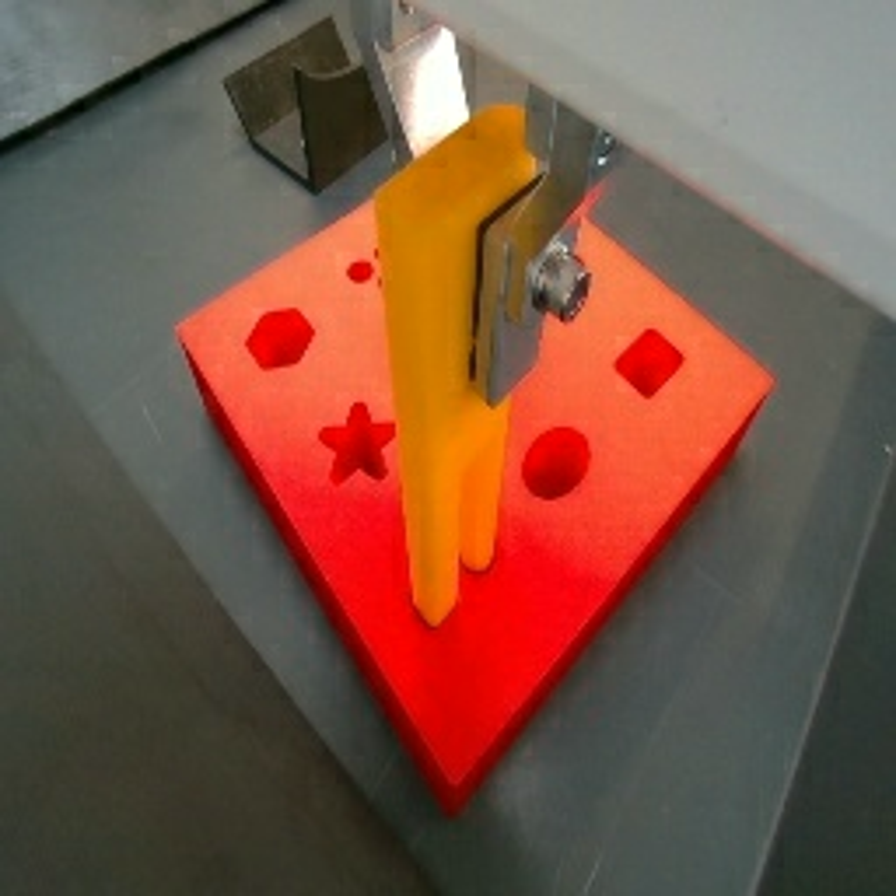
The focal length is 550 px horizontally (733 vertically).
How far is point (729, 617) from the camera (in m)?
0.275
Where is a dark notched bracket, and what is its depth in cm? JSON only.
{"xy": [306, 106], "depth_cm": 39.3}
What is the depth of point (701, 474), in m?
0.256
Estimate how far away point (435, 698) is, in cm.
20.6
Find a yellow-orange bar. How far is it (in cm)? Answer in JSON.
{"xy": [432, 211], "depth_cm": 10.4}
